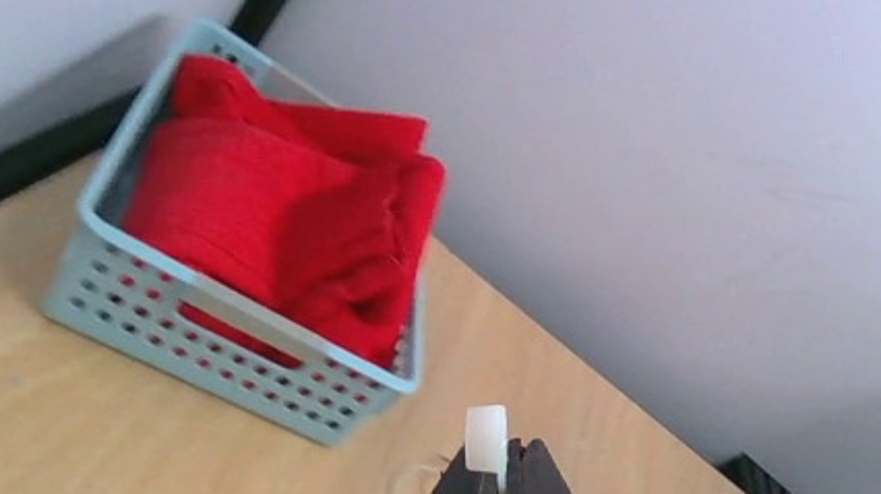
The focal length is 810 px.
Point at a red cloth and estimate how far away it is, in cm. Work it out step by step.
Position in the image: (302, 207)
Opposite edges: (144, 164), (423, 249)
Size in the image = √((423 − 144)² + (249 − 164)²) = 292 px
Real size ≈ 19.0 cm
Distance from the camera = focal length × real size / size in the image = 810 × 19.0 / 292 = 52.7 cm
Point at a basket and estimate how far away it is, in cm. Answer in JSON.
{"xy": [118, 292], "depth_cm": 42.9}
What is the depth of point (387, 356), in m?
0.517
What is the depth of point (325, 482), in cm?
50.7
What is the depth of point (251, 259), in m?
0.514
